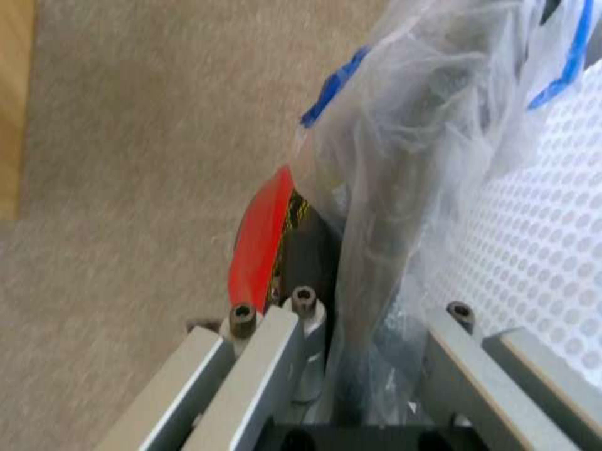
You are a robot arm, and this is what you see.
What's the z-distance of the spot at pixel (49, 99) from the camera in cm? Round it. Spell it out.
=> Thirty-nine centimetres.
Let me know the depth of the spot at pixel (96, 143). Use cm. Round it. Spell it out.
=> Forty centimetres.
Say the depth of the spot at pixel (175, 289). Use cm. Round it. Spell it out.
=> Forty-three centimetres.
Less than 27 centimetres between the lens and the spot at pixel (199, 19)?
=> Nope.
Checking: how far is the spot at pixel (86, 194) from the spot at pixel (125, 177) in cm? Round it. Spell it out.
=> Five centimetres.
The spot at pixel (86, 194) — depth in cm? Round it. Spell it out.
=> Thirty-nine centimetres.
